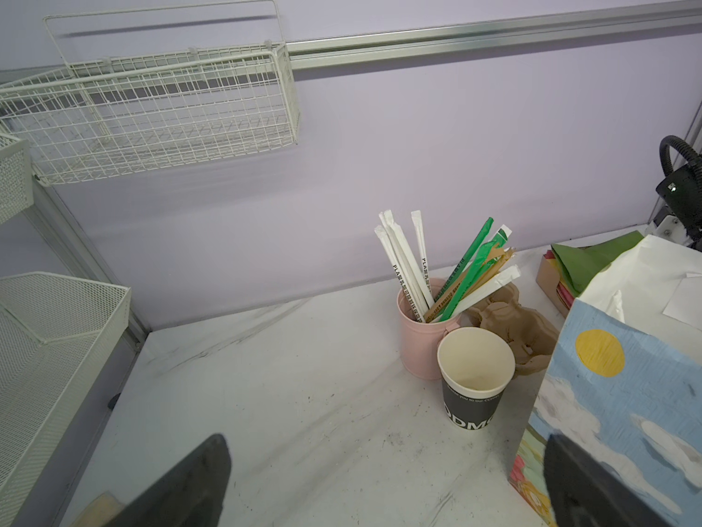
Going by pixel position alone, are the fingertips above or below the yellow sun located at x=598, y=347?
Below

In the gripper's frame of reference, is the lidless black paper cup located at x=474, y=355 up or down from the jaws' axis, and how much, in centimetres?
down by 19.0

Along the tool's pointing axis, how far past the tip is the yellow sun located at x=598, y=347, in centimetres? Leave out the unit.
10.0

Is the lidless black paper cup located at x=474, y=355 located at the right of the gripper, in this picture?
Yes

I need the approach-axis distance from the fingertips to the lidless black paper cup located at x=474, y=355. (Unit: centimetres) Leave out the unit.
26.6

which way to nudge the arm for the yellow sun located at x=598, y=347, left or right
right

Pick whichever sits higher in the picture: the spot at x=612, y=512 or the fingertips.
The fingertips

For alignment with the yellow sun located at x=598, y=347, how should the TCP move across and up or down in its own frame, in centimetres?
right by 13.8, down by 4.4

